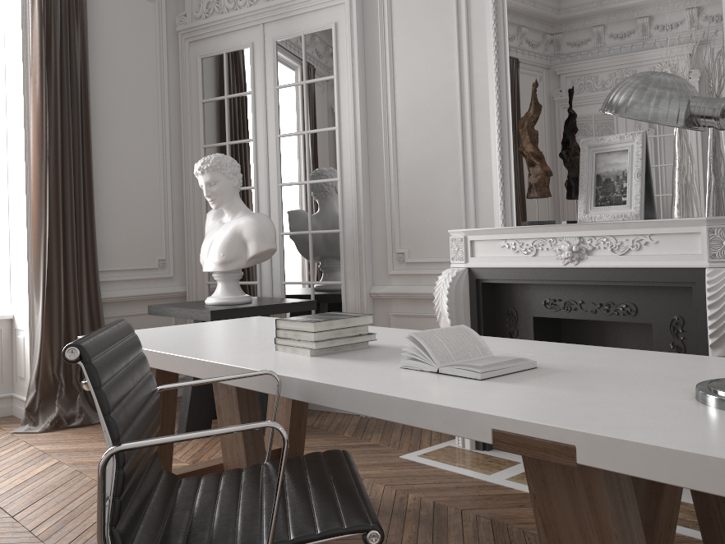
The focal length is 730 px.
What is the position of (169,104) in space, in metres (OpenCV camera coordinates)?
(-1.45, -1.26, 5.37)

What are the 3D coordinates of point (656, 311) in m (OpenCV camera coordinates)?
(1.27, 0.17, 3.22)

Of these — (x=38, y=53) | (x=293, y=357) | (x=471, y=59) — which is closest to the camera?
(x=293, y=357)

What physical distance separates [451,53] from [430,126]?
447 mm

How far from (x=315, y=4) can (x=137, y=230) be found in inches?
80.3

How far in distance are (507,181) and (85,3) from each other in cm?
313

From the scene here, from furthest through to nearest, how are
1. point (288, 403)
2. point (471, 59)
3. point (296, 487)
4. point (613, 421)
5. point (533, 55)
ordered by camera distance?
1. point (471, 59)
2. point (533, 55)
3. point (288, 403)
4. point (296, 487)
5. point (613, 421)

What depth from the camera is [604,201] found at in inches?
141

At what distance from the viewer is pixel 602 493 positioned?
1.36 meters

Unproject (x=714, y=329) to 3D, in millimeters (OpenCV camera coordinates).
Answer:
(1329, 213, 2807)

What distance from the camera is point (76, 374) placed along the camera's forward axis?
15.4 ft

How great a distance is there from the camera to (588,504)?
1384mm

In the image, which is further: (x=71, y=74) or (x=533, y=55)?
(x=71, y=74)

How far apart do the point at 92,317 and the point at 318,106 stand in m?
2.08

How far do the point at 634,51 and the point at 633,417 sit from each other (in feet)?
8.55

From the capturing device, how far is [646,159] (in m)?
3.46

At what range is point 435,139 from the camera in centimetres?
435

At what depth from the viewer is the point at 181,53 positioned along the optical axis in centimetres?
530

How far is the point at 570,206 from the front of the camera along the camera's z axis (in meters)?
3.78

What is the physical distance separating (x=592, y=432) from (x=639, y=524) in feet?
0.86

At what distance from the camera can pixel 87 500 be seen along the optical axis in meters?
3.23

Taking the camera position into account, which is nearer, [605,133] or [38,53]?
[605,133]

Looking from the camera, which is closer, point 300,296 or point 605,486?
point 605,486
